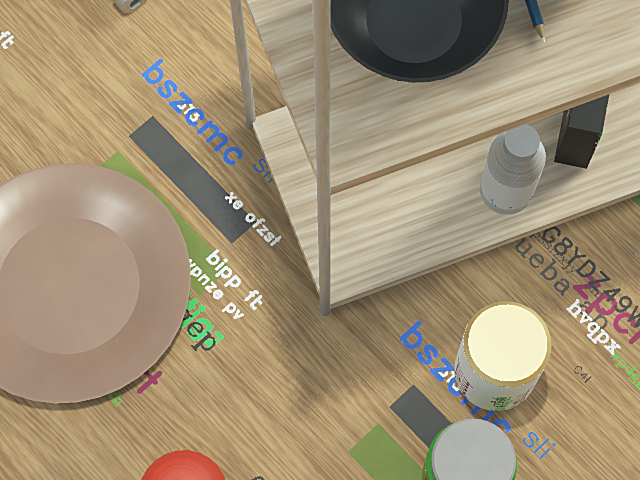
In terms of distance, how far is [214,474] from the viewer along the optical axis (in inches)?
53.51

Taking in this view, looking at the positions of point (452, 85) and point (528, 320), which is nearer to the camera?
point (452, 85)

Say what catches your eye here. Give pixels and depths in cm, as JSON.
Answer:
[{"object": "plate", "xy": [85, 282], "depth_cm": 146.7}, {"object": "can", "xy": [502, 355], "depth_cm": 133.5}]

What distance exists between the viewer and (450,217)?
1470 mm

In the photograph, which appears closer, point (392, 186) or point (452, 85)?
point (452, 85)

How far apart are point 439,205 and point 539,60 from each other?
0.324 m

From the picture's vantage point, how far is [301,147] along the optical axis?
1.492 meters

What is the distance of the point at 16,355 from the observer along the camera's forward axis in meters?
1.441

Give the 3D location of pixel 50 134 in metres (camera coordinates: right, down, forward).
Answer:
(-0.256, -0.100, 1.515)

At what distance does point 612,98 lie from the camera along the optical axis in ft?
4.937

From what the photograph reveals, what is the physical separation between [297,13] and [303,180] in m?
0.320

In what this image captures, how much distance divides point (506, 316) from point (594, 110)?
206 millimetres

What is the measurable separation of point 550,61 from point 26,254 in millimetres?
554

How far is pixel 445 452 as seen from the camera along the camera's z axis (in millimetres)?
1323

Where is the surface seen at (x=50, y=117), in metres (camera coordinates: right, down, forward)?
(-0.256, -0.117, 1.520)

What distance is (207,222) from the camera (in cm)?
148.8

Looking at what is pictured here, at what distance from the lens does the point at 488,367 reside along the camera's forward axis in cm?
133.2

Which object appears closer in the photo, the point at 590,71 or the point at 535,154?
the point at 590,71
